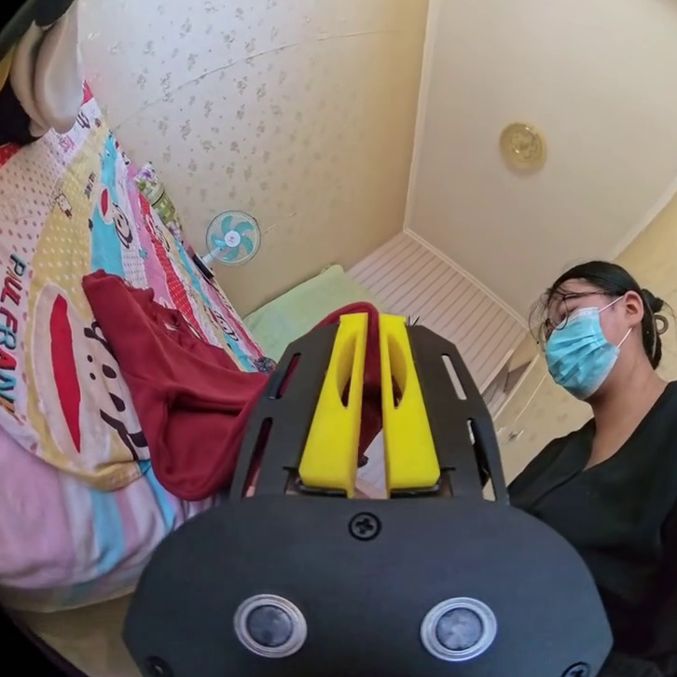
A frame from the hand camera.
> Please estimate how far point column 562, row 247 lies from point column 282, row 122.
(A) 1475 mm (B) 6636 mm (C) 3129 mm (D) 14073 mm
C
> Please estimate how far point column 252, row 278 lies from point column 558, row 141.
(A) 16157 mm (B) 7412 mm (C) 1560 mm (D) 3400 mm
D
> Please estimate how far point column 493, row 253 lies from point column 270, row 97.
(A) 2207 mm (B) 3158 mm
B
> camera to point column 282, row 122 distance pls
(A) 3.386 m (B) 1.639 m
B
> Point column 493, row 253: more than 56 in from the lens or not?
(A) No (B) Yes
B
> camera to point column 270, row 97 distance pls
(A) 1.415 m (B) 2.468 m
A
